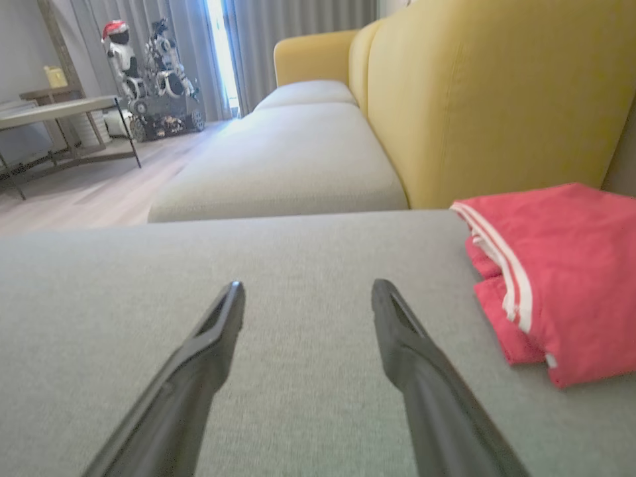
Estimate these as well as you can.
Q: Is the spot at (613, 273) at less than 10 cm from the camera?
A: no
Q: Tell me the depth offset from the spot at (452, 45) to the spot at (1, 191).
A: The spot at (1, 191) sits 162.8 cm further back.
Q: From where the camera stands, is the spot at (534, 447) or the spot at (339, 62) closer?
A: It's the spot at (534, 447).
